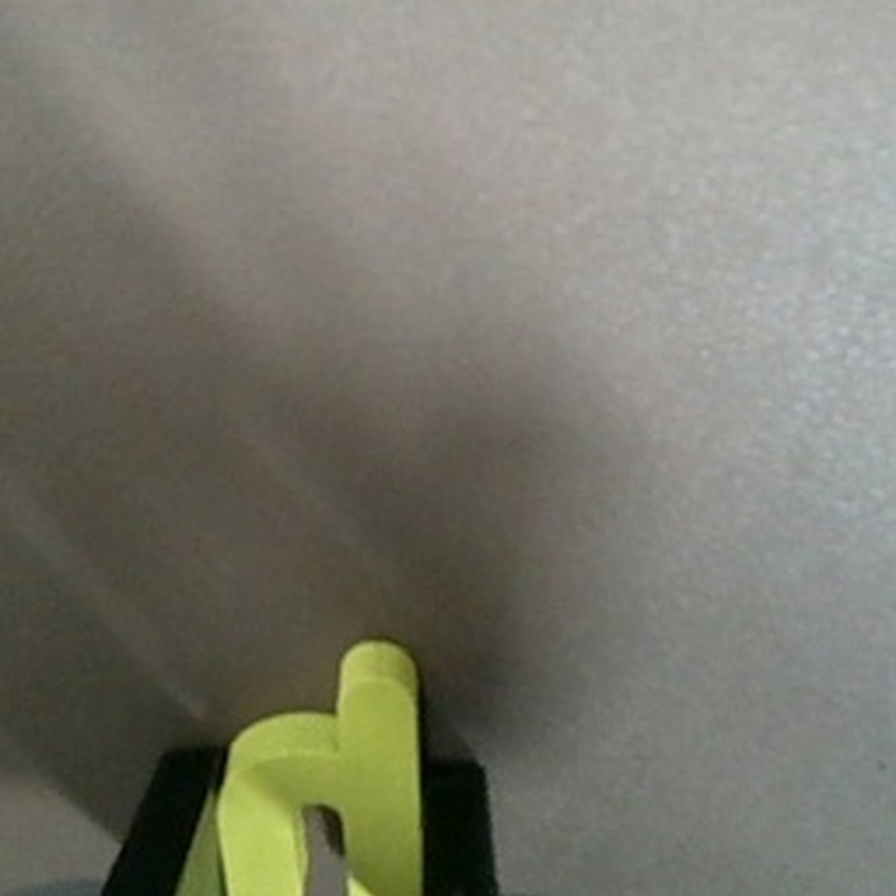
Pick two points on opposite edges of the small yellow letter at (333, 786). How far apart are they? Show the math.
Physical span ≈ 2.2 cm
Endpoints: (217, 789), (420, 784)
Apparent span = √((420 - 217)² + (789 - 784)²) = 203 px
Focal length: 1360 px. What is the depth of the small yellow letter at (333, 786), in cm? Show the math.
Depth = focal length × physical span / apparent span = 1360 × 2.2 / 203 = 14.7 cm
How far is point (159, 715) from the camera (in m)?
0.153
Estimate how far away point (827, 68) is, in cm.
12.8
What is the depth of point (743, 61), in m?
0.128
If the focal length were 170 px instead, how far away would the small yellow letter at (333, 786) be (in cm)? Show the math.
Depth = focal length × physical span / apparent span = 170 × 2.2 / 203 = 1.8 cm
